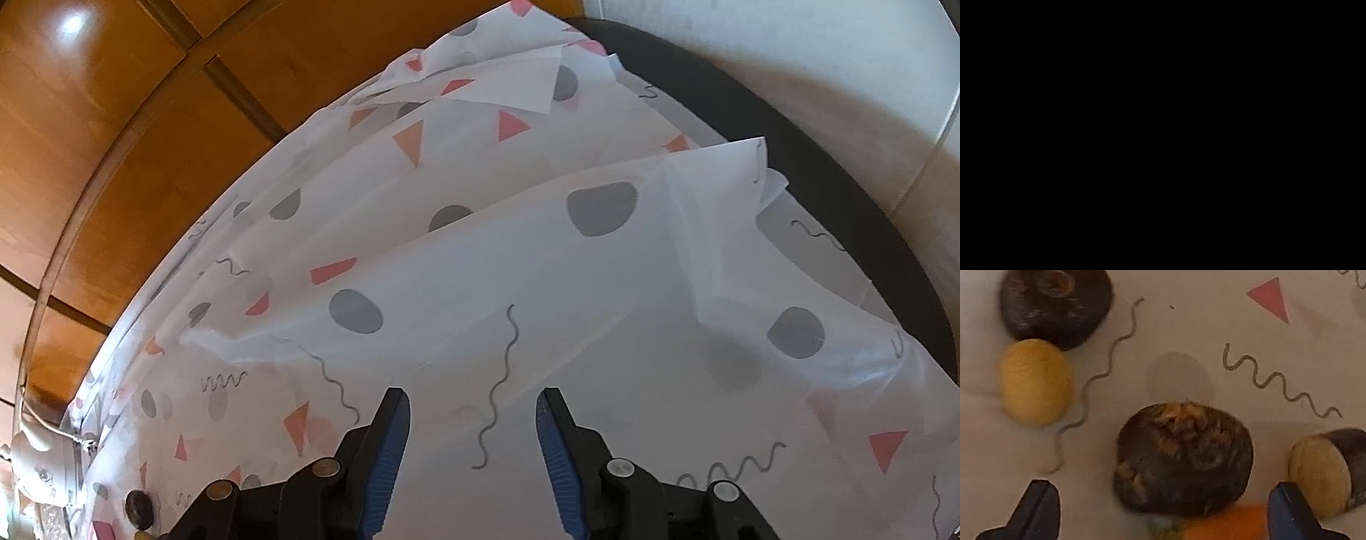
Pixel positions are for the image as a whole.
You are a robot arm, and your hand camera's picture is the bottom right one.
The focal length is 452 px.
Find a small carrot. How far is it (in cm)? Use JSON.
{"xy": [1217, 533], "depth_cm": 14.4}
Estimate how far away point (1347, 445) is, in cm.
16.5
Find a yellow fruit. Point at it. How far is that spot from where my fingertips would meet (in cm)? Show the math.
Where the fingertips would meet: at (1162, 488), depth ≈ 13.1 cm
Yellow fruit: at (1037, 381), depth ≈ 14.1 cm
Forward = object depth - fingertip depth = 14.1 - 13.1 = 1.0 cm
Right of the fingertips ≈ -4.0 cm
Down from the fingertips ≈ -3.1 cm
Distance = √(forward² + right² + down²) = √(1.0² + (-4.0)² + (-3.1)²) = 5.2 cm
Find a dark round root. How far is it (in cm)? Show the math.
Location: (1184, 458)
Edges: (1115, 453), (1251, 468)
Span in the image = √((1251 - 1115)² + (468 - 453)²) = 137 px
Physical span ≈ 4.5 cm
Depth = focal length × physical span / span in the image = 452 × 4.5 / 137 = 14.8 cm
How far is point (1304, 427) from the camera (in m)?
0.199
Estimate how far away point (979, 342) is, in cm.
15.8
